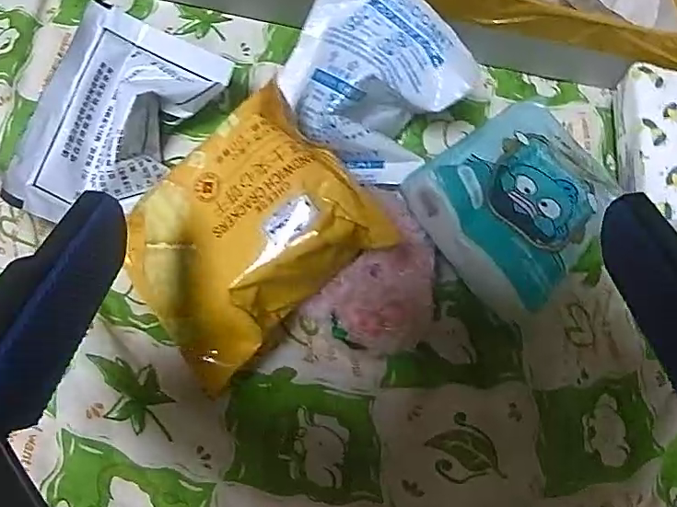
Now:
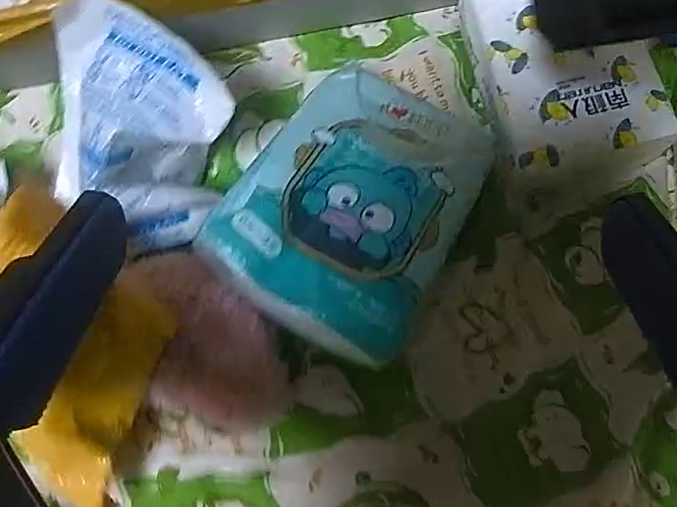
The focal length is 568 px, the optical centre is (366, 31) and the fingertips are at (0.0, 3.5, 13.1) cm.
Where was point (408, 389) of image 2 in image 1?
[517, 354]
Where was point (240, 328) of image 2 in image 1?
[421, 260]
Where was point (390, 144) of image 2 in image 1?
[562, 162]
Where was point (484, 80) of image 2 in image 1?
[628, 146]
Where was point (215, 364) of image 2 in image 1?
[387, 286]
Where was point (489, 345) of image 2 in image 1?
[581, 342]
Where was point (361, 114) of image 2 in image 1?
[544, 134]
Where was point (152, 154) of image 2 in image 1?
[374, 105]
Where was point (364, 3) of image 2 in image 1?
[546, 61]
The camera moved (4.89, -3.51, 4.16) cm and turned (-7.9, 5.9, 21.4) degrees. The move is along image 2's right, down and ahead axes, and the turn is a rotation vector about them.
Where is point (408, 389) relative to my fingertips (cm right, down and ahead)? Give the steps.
Same point in image 1: (517, 354)
Lens distortion: too large to triangulate
Depth by eye ~ 12.7 cm
Right of the camera ~ 1.1 cm
Down from the camera ~ 9.4 cm
From the fingertips = (right, down, depth) - fingertips = (1.1, 9.4, 12.7) - (0.0, 3.5, 13.1) = (1.1, 5.9, -0.4) cm
Between the fingers? no
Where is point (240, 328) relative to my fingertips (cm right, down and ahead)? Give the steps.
Same point in image 1: (421, 260)
Lens distortion: too large to triangulate
Depth by eye ~ 12.1 cm
Right of the camera ~ -3.0 cm
Down from the camera ~ 7.2 cm
From the fingertips = (right, down, depth) - fingertips = (-3.0, 7.2, 12.1) - (0.0, 3.5, 13.1) = (-3.0, 3.7, -1.0) cm
Between the fingers? no
